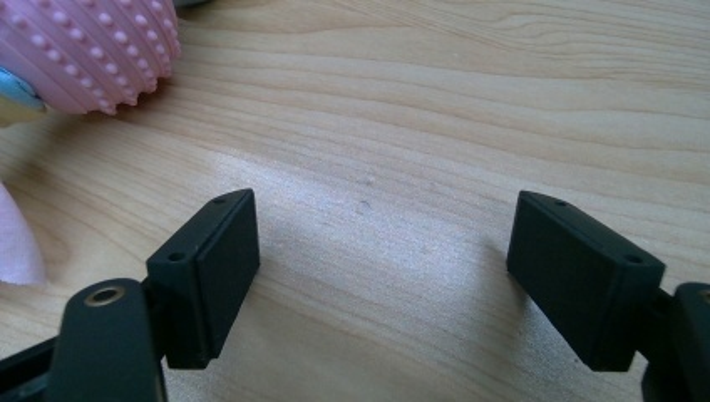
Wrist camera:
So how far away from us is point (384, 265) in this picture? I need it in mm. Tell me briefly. Measured from the camera, point (384, 265) is 102 mm away.
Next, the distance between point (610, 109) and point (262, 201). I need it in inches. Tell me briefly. The distance of point (610, 109) from point (262, 201) is about 5 in.
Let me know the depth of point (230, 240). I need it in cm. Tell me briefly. The z-distance from the camera to point (230, 240) is 7 cm.
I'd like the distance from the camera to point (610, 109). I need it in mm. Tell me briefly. Along the camera's viewing axis, point (610, 109) is 129 mm out.
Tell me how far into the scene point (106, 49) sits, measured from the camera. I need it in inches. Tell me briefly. The distance from the camera to point (106, 49) is 4 in.
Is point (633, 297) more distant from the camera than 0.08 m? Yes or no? No.
